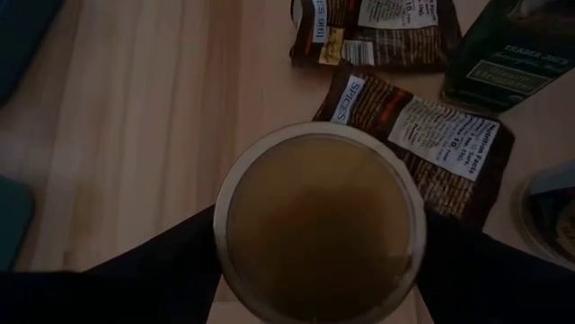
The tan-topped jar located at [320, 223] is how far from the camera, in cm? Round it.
8
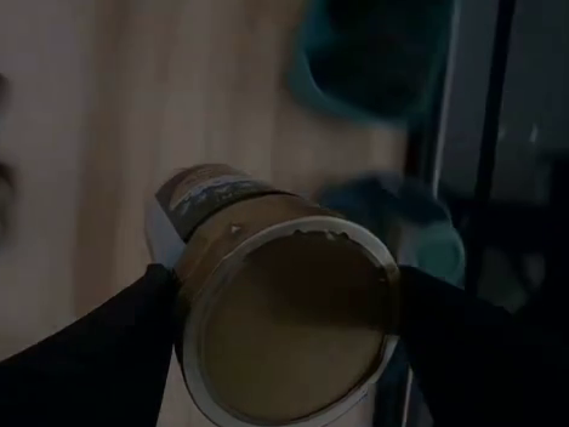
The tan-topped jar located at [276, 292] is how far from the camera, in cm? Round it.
9
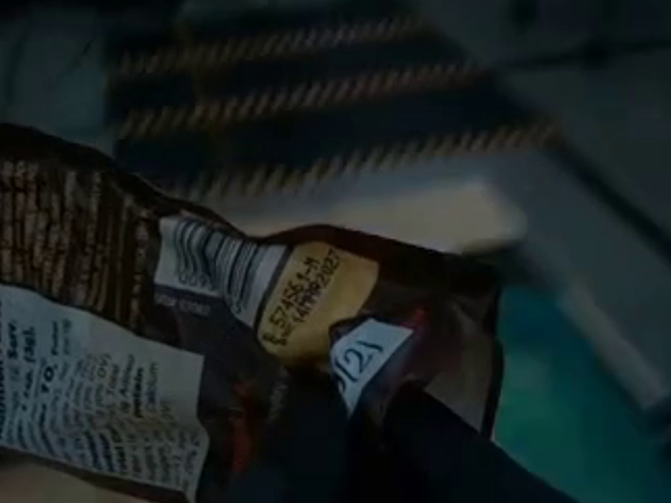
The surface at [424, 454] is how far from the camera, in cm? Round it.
8
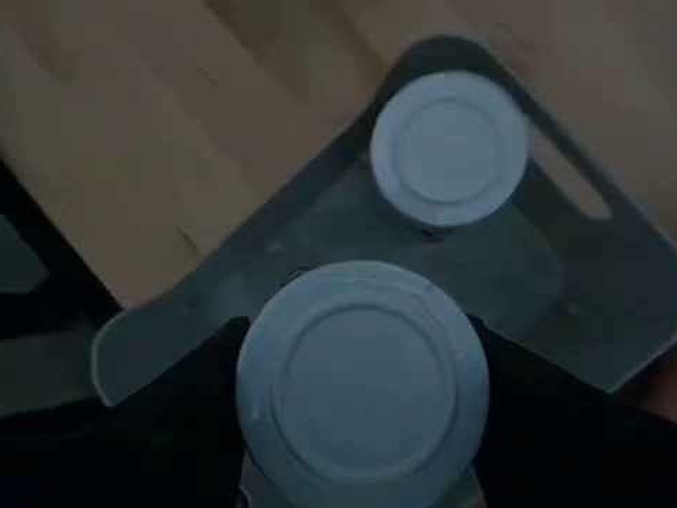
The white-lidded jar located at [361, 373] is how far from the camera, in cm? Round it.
8
